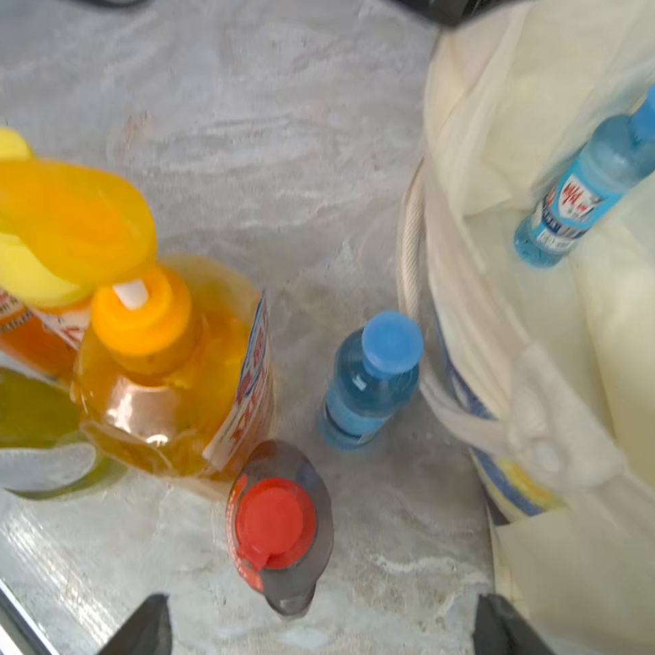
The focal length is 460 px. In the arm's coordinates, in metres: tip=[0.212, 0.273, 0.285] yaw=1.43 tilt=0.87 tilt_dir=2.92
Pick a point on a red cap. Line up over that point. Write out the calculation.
Red cap: pixel (278, 523)
Spot straight below the gripper: (311, 592)
Offset right in the picture ≈ -0.015 m
Offset up in the picture ≈ 0.023 m
Picture right, in the arm's axes = (cos(yaw), sin(yaw)) = (cos(1.43), sin(1.43)) = (0.140, 0.990)
Picture up, in the arm's axes = (-sin(yaw), cos(yaw)) = (-0.990, 0.140)
Move = offset right × picture right + offset up × picture up = -0.015 × (0.140, 0.990) + 0.023 × (-0.990, 0.140) = (-0.025, -0.012) m
Goal = tip + move = (0.212, 0.273) + (-0.025, -0.012) = (0.187, 0.261) m
Length of the move = √((-0.025)² + (-0.012)²) = 0.028 m
Lined up to begin with (within 0.02 m)? 0.028 ≥ 0.02, so no
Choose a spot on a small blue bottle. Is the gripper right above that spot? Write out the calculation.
Small blue bottle: pixel (602, 175)
Spot straight below the gripper: (311, 592)
Offset right in the picture ≈ 0.208 m
Offset up in the picture ≈ 0.261 m
Picture right, in the arm's axes = (cos(yaw), sin(yaw)) = (cos(1.43), sin(1.43)) = (0.140, 0.990)
Picture up, in the arm's axes = (-sin(yaw), cos(yaw)) = (-0.990, 0.140)
Move = offset right × picture right + offset up × picture up = 0.208 × (0.140, 0.990) + 0.261 × (-0.990, 0.140) = (-0.229, 0.242) m
Goal = tip + move = (0.212, 0.273) + (-0.229, 0.242) = (-0.017, 0.515) m
Length of the move = √((-0.229)² + 0.242²) = 0.333 m
Lined up (within 0.02 m)? 0.333 ≥ 0.02, so no
